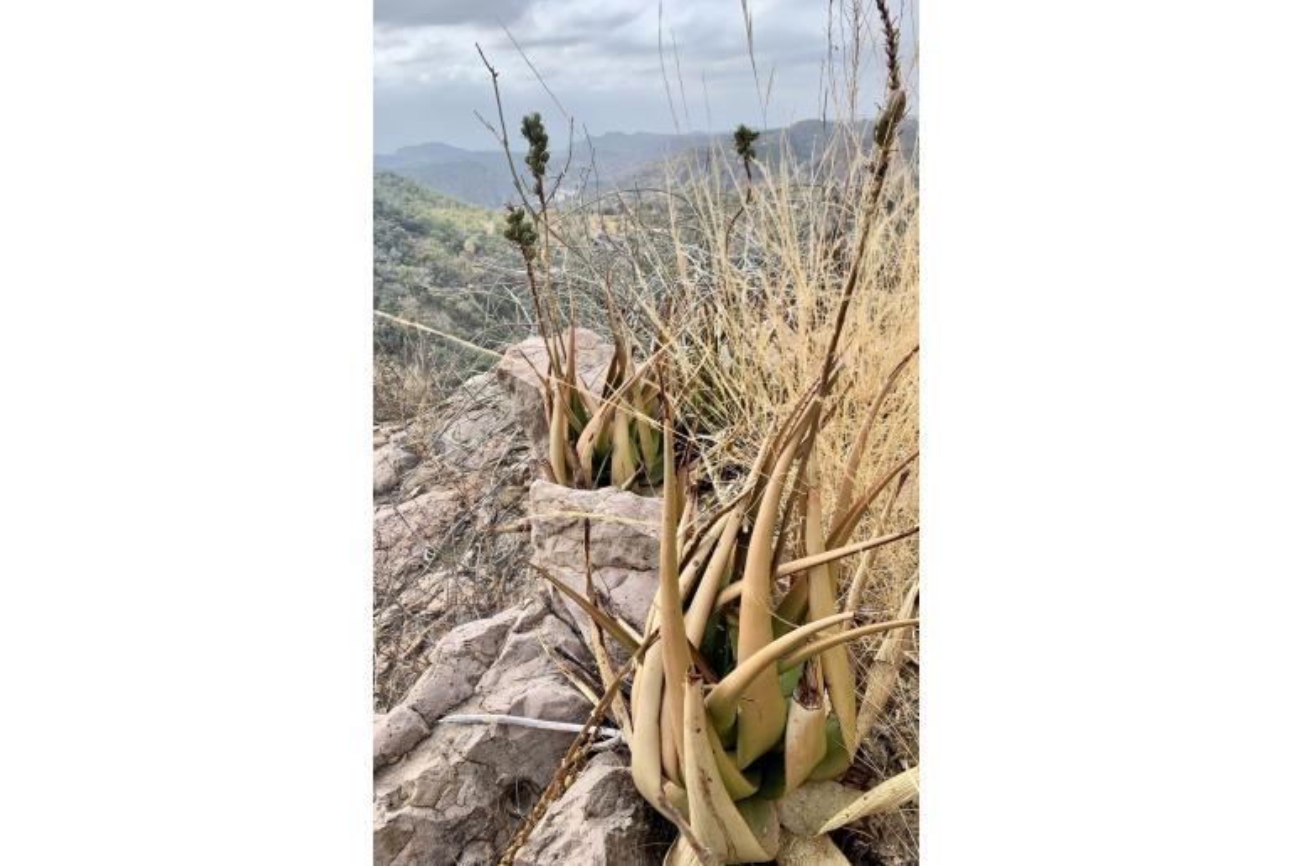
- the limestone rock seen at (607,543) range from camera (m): 4.231
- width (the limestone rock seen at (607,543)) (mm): 380
